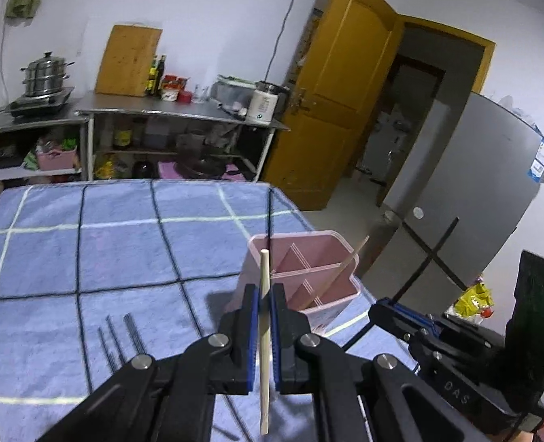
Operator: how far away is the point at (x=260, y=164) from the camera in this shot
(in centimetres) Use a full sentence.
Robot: The range from the camera to the point at (x=260, y=164) is 152.5 cm.
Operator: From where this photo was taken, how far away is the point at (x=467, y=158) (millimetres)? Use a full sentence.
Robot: Seen from the camera, the point at (x=467, y=158) lies at a depth of 831 mm.
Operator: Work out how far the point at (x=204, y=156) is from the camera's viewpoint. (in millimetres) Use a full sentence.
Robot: In camera coordinates, the point at (x=204, y=156) has a depth of 1480 mm.
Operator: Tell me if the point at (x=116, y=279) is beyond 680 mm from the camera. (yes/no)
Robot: No
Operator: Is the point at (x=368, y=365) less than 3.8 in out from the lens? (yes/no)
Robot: Yes
